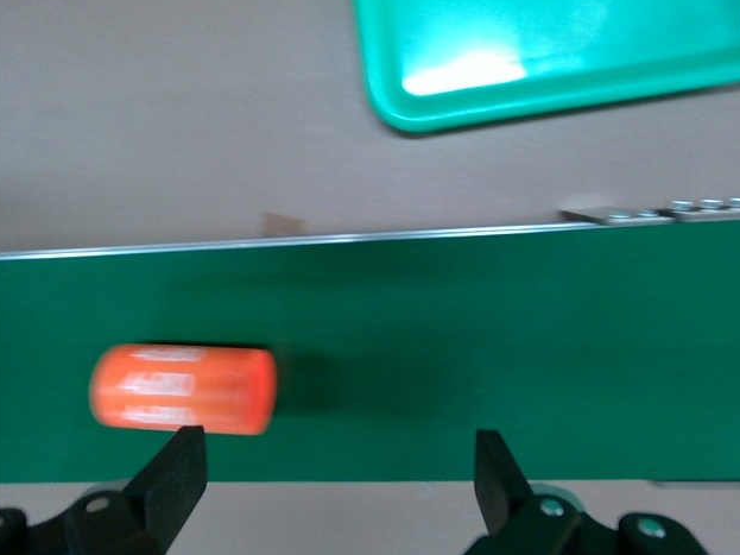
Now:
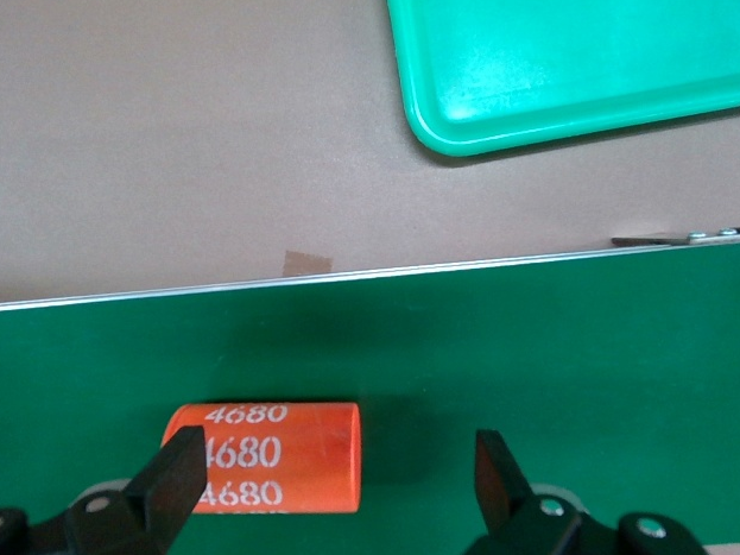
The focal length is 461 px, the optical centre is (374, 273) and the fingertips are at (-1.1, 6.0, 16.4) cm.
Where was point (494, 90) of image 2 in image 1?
[455, 66]
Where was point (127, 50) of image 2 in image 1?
[121, 22]
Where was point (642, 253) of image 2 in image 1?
[559, 231]
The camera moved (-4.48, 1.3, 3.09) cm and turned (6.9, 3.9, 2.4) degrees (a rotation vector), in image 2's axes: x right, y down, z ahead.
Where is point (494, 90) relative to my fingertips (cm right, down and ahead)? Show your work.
Match in image 1: (455, 66)
Lens distortion: small
With the camera's turn undone = (455, 66) rotated by (-6.9, -3.9, -2.4) degrees = (413, 129)
Parallax in x = 413 - 494 = -81 px
Pixels from centre = 413 - 374 = 39 px
Depth = (focal length * move right - pixels from centre * move ahead) / parallax = (461 * (-4.48) - 39 * 3.09) / (-81) = (-2065.28 - 120.51) / (-81) = -2185.79 / (-81) = 27.0 cm
Right of the camera = (x - centre x) * depth / focal length = (494 - 374) * 27.0 / 461 = 7.0 cm
Down from the camera = (y - centre y) * depth / focal length = (90 - 273) * 27.0 / 461 = -10.7 cm
From the fingertips = (right, down, depth) - fingertips = (7.0, -10.7, 27.0) - (-1.1, 6.0, 16.4) = (8.1, -16.7, 10.6) cm
Between the fingers? no
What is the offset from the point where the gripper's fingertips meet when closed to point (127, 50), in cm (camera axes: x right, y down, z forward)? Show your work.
Match in image 1: (121, 22)
Lens distortion: small
With the camera's turn undone = (121, 22) rotated by (-6.9, -3.9, -2.4) degrees = (85, 93)
Parallax in y = 93 - 50 = 43 px
Pixels from centre = 93 - 273 = -180 px
Depth = (focal length * move down - pixels from centre * move ahead) / parallax = (461 * 1.3 - (-180) * 3.09) / 43 = (599.3 - (-556.2)) / 43 = 1155.5 / 43 = 26.9 cm
Right of the camera ~ -14.6 cm
Down from the camera ~ -13.3 cm
From the fingertips = (right, down, depth) - fingertips = (-14.6, -13.3, 26.9) - (-1.1, 6.0, 16.4) = (-13.5, -19.3, 10.5) cm
Between the fingers? no
